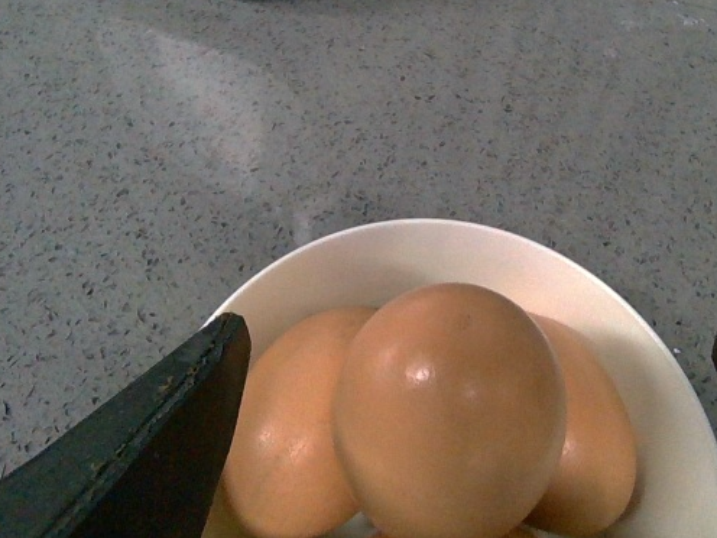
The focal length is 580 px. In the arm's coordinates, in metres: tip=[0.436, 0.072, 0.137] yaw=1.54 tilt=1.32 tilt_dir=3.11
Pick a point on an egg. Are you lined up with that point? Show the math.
Egg: pixel (451, 411)
Going straight down, the gripper lands at: (468, 329)
Error right in the image ≈ -0.004 m
Error up in the image ≈ -0.016 m
Image right, in the arm's axes = (cos(yaw), sin(yaw)) = (cos(1.54), sin(1.54)) = (0.031, 1.000)
Image up, in the arm's axes = (-sin(yaw), cos(yaw)) = (-1.000, 0.031)
Move = error right × image right + error up × image up = -0.004 × (0.031, 1.000) + (-0.016) × (-1.000, 0.031) = (0.016, -0.004) m
Goal = tip + move = (0.436, 0.072) + (0.016, -0.004) = (0.452, 0.068) m
Length of the move = √(0.016² + (-0.004)²) = 0.016 m
Lined up (within 0.02 m)? 0.016 < 0.02, so yes
